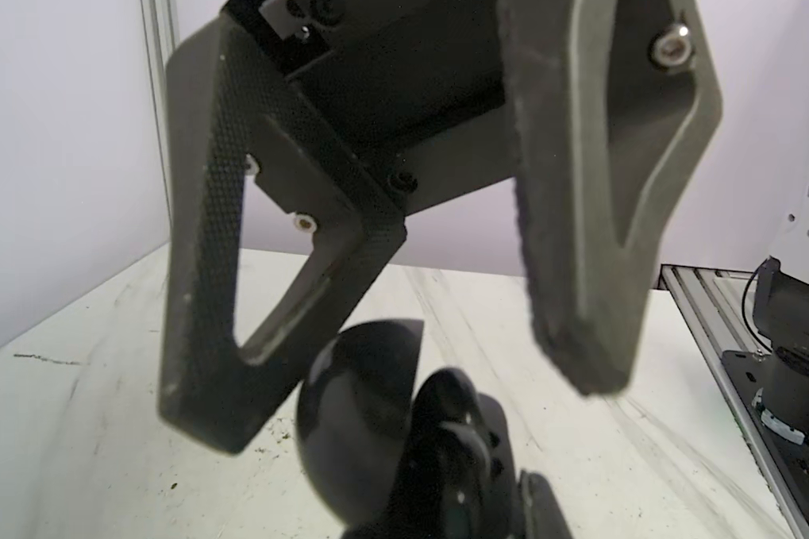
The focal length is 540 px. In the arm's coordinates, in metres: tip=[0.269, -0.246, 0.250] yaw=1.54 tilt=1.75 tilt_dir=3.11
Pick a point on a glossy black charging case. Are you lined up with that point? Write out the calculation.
Glossy black charging case: pixel (452, 476)
Where the gripper would land if lowered straight down: (460, 505)
Offset right in the image ≈ -0.002 m
Offset up in the image ≈ -0.013 m, after correcting for the viewing angle (in raw pixels, the point is above the landing spot)
Image right, in the arm's axes = (cos(yaw), sin(yaw)) = (cos(1.54), sin(1.54)) = (0.031, 1.000)
Image up, in the arm's axes = (-sin(yaw), cos(yaw)) = (-1.000, 0.031)
Move = offset right × image right + offset up × image up = -0.002 × (0.031, 1.000) + (-0.013) × (-1.000, 0.031) = (0.013, -0.002) m
Target = tip + move = (0.269, -0.246) + (0.013, -0.002) = (0.282, -0.248) m
Length of the move = √(0.013² + (-0.002)²) = 0.013 m
Lined up (within 0.02 m)? 0.013 < 0.02, so yes
